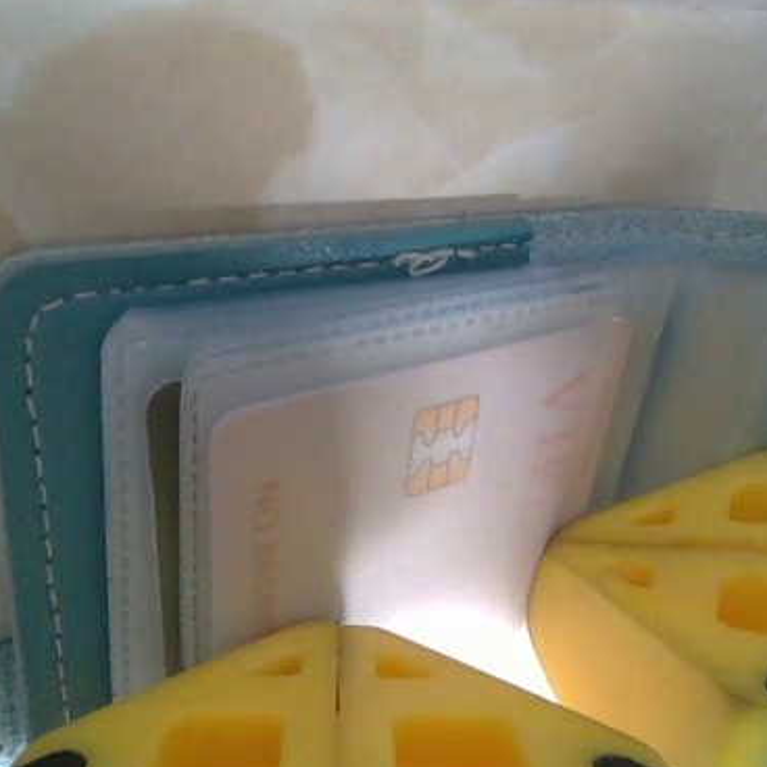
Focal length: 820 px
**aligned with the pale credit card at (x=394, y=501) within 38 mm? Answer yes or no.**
Yes.

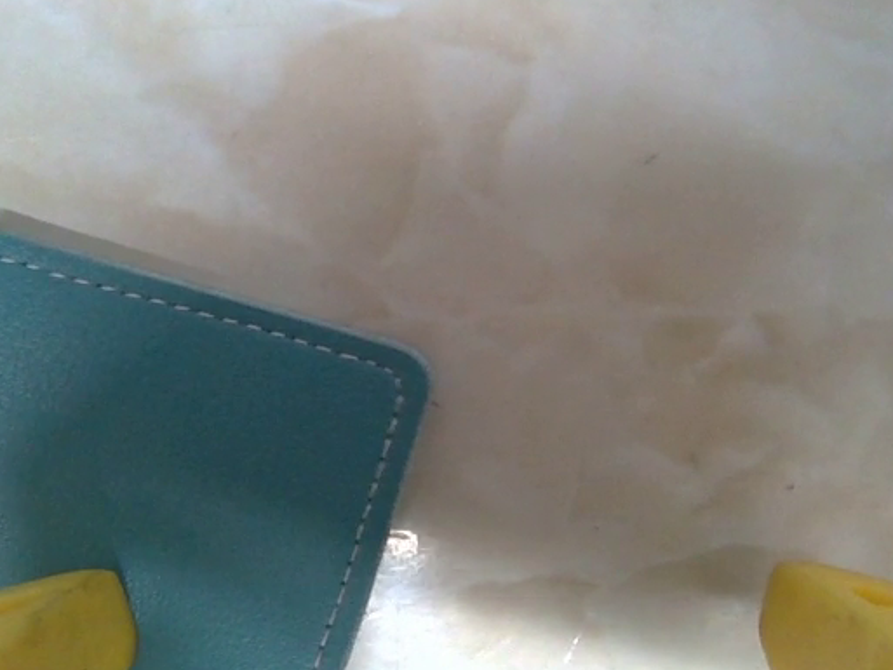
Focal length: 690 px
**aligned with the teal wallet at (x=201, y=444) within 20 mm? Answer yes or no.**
No.

